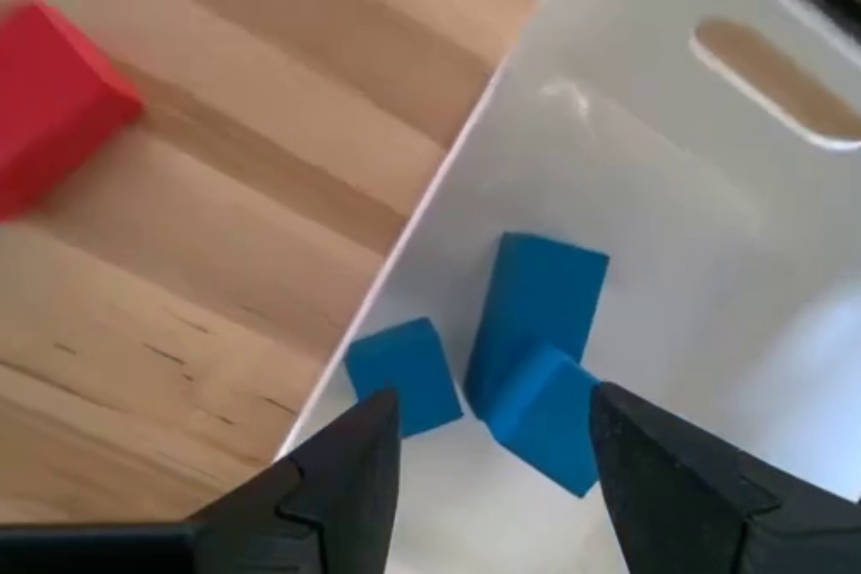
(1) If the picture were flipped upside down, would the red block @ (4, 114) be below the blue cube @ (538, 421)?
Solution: Yes.
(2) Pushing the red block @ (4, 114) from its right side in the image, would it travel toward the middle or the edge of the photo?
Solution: The edge.
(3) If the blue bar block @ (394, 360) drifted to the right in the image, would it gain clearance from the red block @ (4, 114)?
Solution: Yes.
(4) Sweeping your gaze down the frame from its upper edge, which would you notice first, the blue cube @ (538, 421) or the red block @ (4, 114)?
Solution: The red block.
